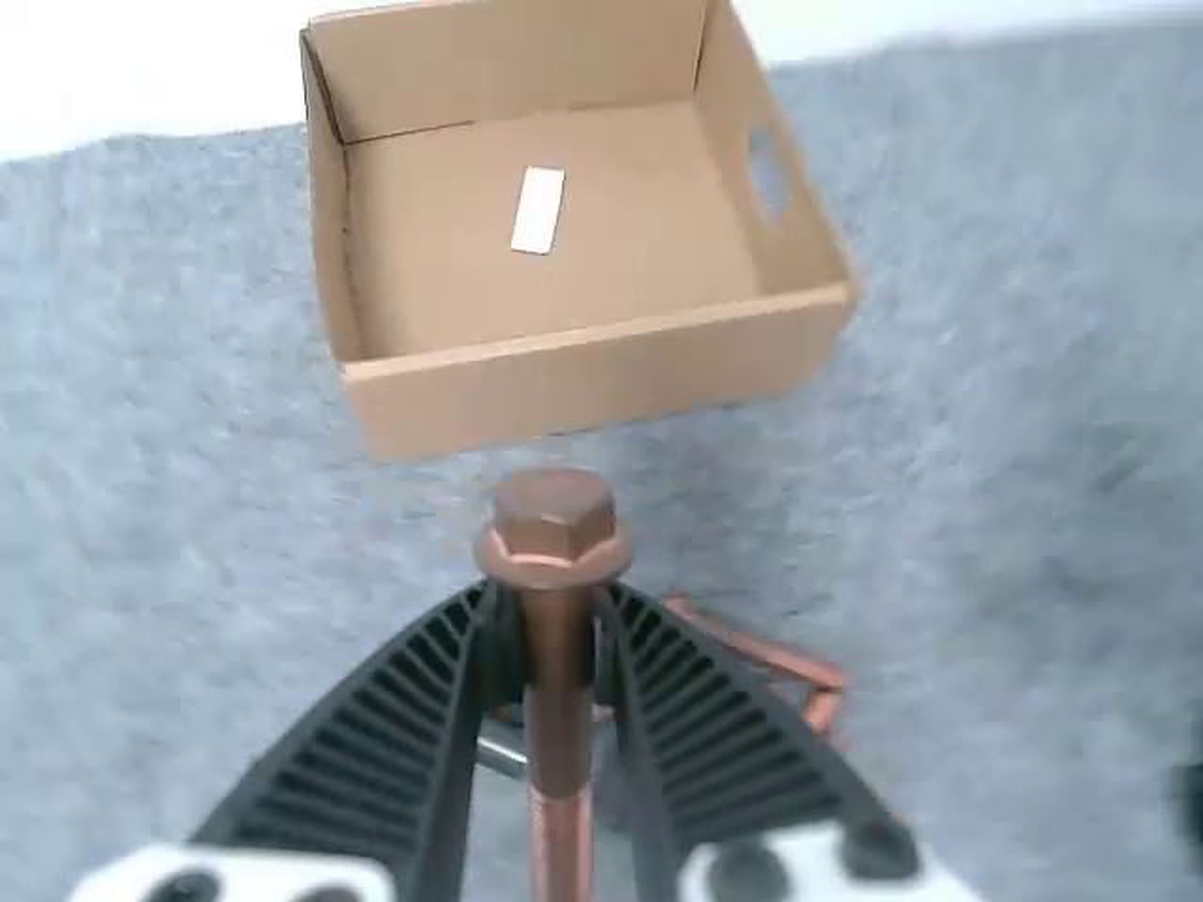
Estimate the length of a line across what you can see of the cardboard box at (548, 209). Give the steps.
Actual size ~ 19.6 cm
Endpoints: (312, 245), (801, 172)
Apparent size = sqrt((801 - 312)**2 + (245 - 172)**2) = 494 px
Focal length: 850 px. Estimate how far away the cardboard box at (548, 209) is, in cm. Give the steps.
Depth = focal length * actual size / apparent size = 850 * 19.6 / 494 = 33.7 cm
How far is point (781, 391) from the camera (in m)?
0.366
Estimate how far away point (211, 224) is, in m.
0.393
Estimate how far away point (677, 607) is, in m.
0.311
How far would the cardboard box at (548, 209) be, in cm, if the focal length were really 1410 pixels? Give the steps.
Depth = focal length * actual size / apparent size = 1410 * 19.6 / 494 = 55.9 cm
